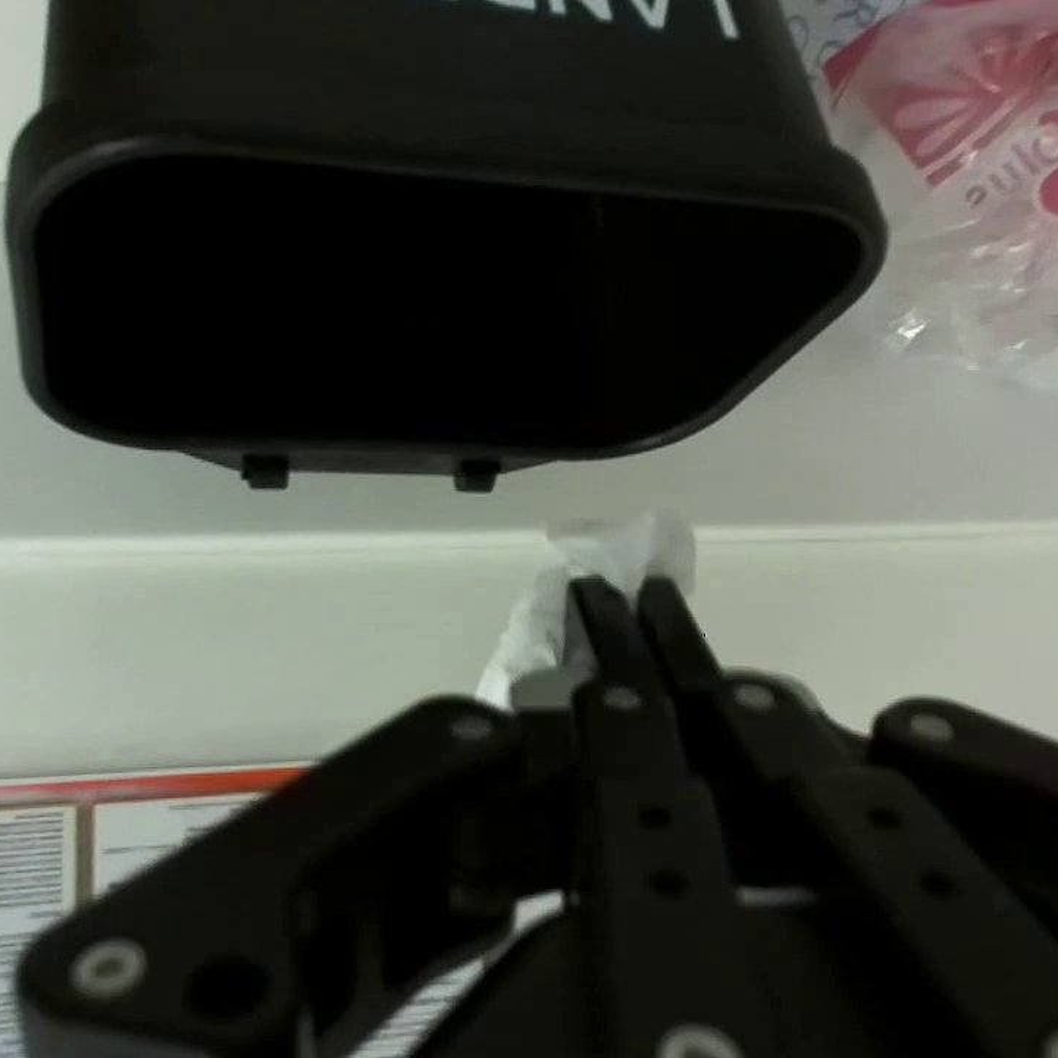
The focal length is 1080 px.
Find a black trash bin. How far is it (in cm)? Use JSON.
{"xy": [416, 88], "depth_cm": 20.4}
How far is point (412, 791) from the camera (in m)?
0.108
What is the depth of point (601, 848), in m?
0.093
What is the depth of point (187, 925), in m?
0.090
